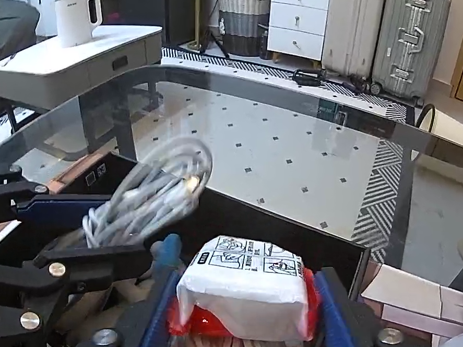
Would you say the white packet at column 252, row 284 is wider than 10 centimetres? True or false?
false

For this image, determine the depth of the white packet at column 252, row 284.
Approximately 107 millimetres.

